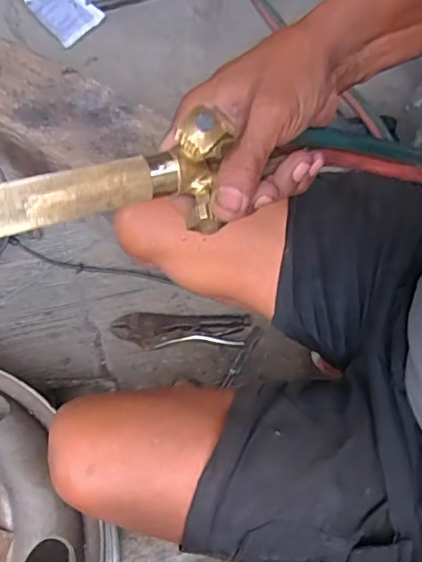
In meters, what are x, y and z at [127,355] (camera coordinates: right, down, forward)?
(-0.131, 0.121, 0.780)

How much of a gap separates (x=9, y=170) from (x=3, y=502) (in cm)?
62.8

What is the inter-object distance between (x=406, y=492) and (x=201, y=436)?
0.556ft

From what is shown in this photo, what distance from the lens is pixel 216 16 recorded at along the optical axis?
4.228 feet

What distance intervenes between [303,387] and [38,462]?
0.280m

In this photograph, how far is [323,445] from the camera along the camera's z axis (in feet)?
1.369

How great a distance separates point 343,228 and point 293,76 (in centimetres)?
24.1

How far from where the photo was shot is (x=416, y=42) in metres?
0.397

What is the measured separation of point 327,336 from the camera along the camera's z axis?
21.76 inches

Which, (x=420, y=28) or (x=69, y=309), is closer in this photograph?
(x=420, y=28)

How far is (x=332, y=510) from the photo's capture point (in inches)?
15.64

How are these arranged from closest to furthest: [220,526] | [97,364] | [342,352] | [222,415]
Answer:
[220,526], [222,415], [342,352], [97,364]

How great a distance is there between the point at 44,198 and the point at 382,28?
0.805 ft

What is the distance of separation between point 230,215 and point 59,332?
0.548 metres

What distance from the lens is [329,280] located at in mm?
540

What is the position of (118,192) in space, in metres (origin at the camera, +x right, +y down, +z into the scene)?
(-0.056, -0.048, 0.314)

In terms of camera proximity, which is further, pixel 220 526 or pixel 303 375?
pixel 303 375

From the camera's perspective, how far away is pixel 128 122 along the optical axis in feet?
2.744

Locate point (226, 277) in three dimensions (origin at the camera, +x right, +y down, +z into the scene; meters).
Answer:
(0.015, 0.003, 0.561)

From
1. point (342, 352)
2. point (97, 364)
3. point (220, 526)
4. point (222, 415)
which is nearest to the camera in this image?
point (220, 526)

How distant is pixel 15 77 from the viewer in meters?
0.862

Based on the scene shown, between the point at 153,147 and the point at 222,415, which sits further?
the point at 153,147

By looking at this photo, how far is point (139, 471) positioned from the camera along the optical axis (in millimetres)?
392
